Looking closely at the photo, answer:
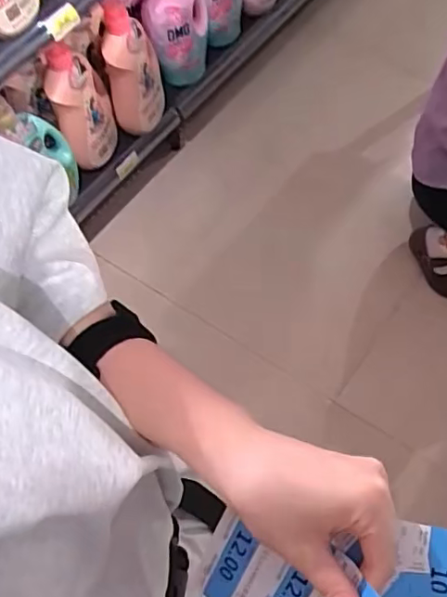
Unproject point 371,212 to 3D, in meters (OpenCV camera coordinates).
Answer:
(0.445, -0.246, 1.697)

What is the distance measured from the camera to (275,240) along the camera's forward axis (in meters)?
1.751

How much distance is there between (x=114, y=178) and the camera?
5.486 feet

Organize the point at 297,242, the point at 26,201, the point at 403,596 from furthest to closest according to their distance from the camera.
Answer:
the point at 297,242, the point at 26,201, the point at 403,596

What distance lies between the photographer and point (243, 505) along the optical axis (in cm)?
27.8

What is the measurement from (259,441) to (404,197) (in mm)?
1528

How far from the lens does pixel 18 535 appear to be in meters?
0.228

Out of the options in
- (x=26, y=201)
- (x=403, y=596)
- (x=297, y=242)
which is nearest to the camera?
(x=403, y=596)

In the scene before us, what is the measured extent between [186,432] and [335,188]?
5.140 ft

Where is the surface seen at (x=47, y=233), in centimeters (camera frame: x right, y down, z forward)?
(-10.4, -3.5, 36.6)

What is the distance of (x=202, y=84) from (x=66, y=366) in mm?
1724

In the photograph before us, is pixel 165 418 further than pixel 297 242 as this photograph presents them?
No

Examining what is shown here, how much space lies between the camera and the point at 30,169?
32.8 centimetres

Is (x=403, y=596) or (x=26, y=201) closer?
(x=403, y=596)

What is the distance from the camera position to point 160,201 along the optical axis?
5.903ft

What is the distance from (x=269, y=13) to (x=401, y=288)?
3.370 ft

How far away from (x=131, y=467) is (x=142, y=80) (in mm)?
1485

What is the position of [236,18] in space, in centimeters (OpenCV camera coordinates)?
(5.6, -84.1, 191.7)

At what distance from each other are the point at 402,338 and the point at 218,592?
1382mm

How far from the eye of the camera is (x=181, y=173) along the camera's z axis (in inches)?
72.69

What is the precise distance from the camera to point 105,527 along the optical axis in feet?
0.930

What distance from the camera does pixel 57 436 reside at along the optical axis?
0.258m
